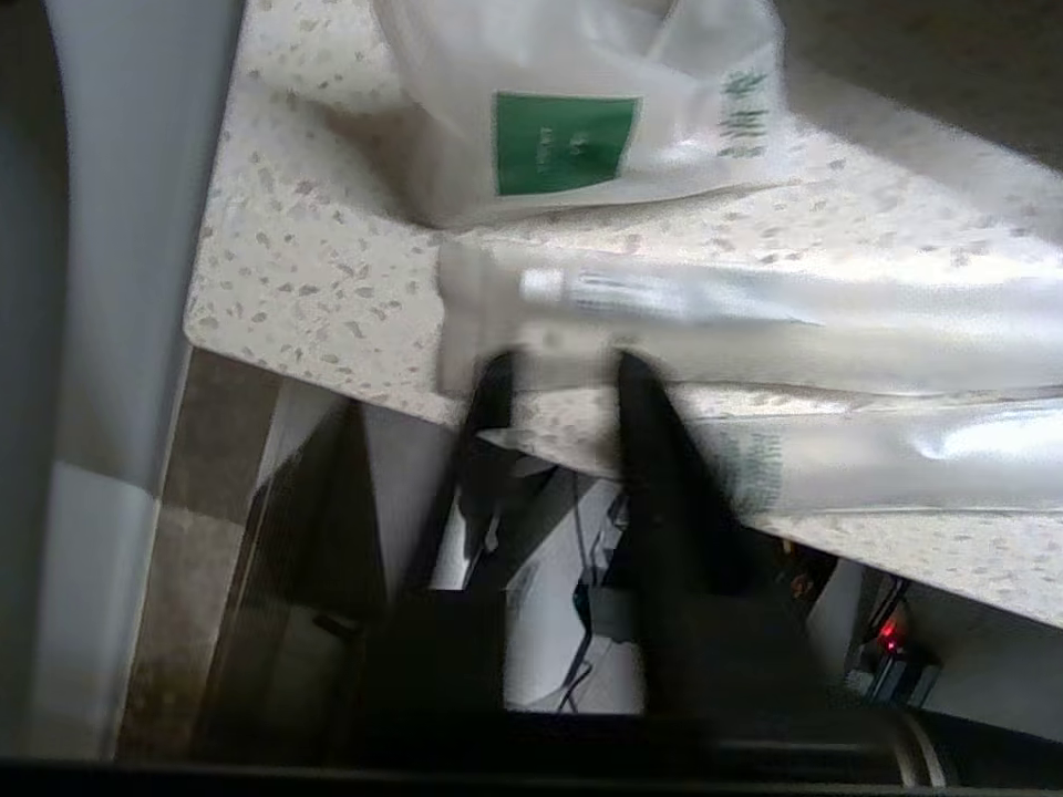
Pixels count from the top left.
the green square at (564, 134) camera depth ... 15 centimeters
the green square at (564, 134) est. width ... 3 centimeters
